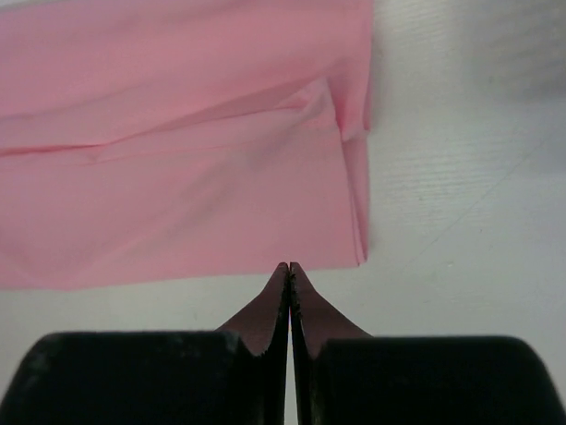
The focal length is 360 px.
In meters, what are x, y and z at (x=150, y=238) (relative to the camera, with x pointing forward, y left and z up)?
(0.285, 0.103, -0.021)

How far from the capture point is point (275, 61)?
225mm

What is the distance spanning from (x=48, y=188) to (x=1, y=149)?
0.042 meters

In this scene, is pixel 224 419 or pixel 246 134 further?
pixel 246 134

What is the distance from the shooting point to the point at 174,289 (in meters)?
0.308

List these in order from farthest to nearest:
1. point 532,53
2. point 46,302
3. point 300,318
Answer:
1. point 46,302
2. point 532,53
3. point 300,318

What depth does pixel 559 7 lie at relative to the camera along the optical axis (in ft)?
0.621

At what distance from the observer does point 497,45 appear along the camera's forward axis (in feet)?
0.660

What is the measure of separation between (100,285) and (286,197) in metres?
0.186

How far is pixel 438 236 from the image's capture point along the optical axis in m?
0.250

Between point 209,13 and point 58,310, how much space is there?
0.964 feet

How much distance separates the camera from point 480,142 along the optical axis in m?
0.222

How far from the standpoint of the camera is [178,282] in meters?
0.304

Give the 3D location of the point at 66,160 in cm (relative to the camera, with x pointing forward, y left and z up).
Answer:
(27.1, 16.0, 3.8)

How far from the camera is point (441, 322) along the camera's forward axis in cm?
27.6

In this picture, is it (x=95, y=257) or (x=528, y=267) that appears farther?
(x=95, y=257)

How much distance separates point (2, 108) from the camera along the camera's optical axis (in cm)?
26.3

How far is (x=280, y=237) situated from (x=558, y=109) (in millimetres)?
194

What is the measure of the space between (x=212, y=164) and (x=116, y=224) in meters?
0.095

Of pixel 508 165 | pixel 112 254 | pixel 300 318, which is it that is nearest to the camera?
pixel 300 318

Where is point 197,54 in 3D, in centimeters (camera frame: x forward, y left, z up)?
(23.1, 5.4, 9.9)

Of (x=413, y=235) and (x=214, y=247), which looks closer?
(x=413, y=235)

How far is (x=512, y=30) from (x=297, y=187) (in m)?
0.155
